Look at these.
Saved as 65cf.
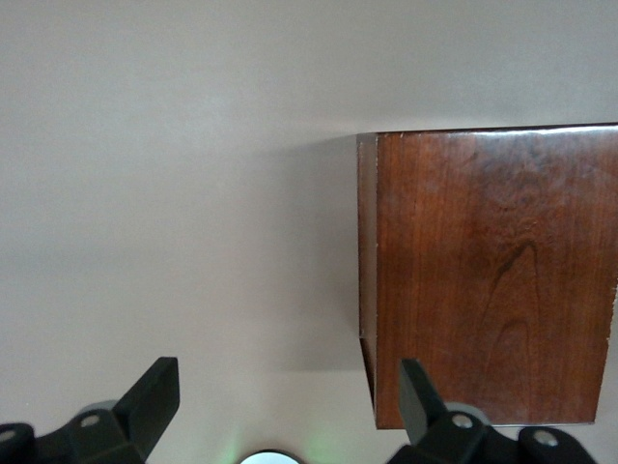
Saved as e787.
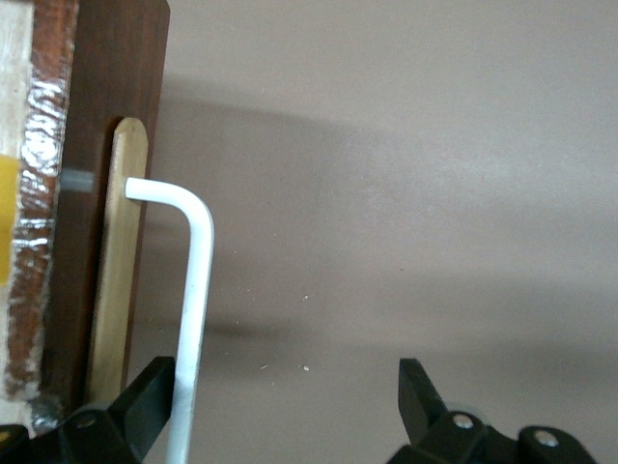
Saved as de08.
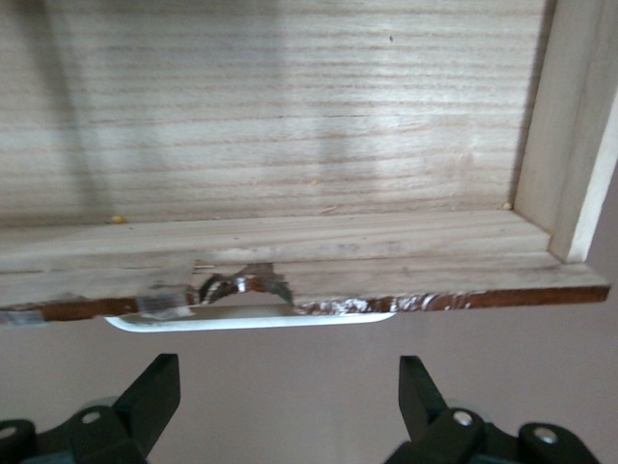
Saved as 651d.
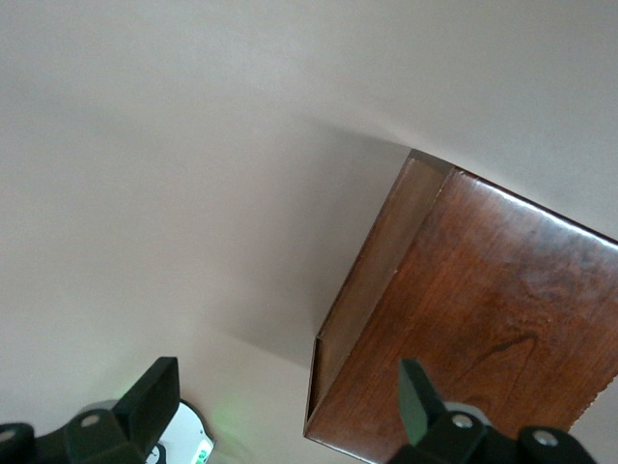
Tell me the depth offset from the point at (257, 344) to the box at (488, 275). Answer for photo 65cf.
-10.4 in
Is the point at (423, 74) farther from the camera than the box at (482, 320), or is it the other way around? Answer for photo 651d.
The point at (423, 74)
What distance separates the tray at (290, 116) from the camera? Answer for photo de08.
7.7 in
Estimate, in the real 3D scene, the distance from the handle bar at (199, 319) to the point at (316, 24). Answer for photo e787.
9.4 in
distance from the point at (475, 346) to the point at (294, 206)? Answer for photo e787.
7.2 in
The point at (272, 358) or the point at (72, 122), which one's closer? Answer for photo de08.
The point at (72, 122)
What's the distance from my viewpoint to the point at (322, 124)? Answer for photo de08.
7.8 in
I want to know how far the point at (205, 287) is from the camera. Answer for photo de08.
6.5 in
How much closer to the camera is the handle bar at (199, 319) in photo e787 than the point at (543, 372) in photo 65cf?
11.4 in
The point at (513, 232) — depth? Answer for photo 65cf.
15.0 in
